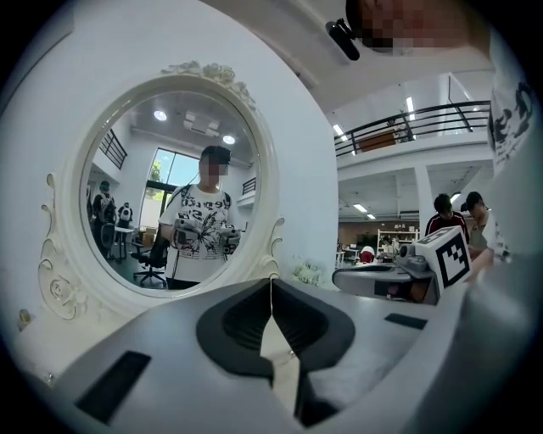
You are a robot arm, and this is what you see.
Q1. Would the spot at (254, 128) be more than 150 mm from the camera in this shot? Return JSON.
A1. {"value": true}

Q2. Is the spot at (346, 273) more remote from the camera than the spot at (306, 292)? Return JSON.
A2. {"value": true}

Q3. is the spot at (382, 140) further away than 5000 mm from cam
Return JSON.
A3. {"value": false}

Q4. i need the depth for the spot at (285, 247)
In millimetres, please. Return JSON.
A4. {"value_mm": 437}

